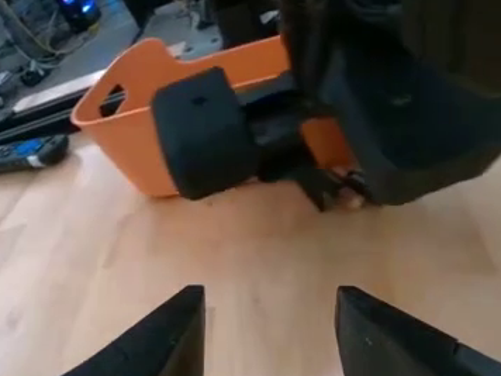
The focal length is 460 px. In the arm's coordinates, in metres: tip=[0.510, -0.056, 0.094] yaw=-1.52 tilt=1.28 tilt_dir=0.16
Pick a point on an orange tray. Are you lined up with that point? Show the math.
Orange tray: at (145, 69)
Spot straight below the gripper: below the picture
Offset right in the picture ≈ -0.102 m
Offset up in the picture ≈ 0.312 m
Picture right, in the arm's axes = (cos(yaw), sin(yaw)) = (cos(-1.52), sin(-1.52)) = (0.051, -0.999)
Picture up, in the arm's axes = (-sin(yaw), cos(yaw)) = (0.999, 0.051)
Move = offset right × picture right + offset up × picture up = -0.102 × (0.051, -0.999) + 0.312 × (0.999, 0.051) = (0.306, 0.118) m
Target = tip + move = (0.510, -0.056) + (0.306, 0.118) = (0.816, 0.062) m
Distance to move = √(0.306² + 0.118²) = 0.328 m
Lined up (within 0.02 m)? 0.328 ≥ 0.02, so no
